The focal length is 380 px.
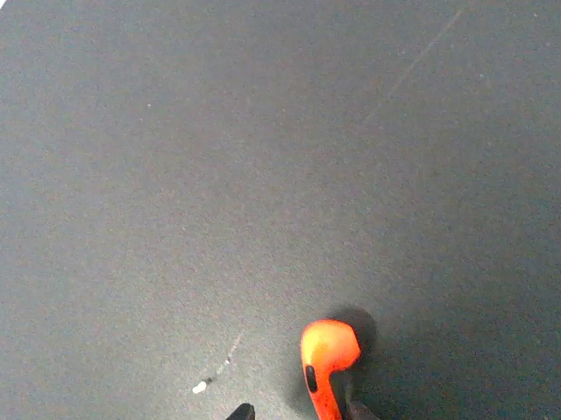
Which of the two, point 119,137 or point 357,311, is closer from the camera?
point 357,311

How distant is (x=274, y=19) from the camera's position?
0.509ft

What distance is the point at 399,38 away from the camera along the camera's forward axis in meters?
0.130

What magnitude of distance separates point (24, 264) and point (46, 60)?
0.383ft

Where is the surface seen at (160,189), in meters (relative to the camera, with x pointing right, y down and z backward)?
(-0.050, -0.009, -0.161)

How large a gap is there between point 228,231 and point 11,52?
8.03 inches

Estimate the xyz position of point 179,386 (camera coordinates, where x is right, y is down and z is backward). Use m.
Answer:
(-0.036, 0.064, -0.137)

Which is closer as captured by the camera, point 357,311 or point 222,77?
point 357,311

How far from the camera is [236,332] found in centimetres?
13.2

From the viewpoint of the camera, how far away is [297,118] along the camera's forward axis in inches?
5.52

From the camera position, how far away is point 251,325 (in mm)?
130

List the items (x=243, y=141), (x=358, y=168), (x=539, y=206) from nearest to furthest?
(x=539, y=206), (x=358, y=168), (x=243, y=141)

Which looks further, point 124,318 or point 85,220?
point 85,220

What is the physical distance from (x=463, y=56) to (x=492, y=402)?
4.03 inches

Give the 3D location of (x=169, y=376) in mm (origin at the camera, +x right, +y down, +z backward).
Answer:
(-41, 61, -139)

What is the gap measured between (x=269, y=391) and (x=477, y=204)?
0.087m

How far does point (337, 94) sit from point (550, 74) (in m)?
0.065

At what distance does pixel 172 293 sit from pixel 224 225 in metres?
0.034

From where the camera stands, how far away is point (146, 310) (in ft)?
0.493

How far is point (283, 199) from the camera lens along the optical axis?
0.135m

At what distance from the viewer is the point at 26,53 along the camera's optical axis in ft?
0.752

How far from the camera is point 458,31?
122 mm

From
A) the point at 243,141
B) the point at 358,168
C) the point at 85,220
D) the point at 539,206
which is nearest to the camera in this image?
the point at 539,206
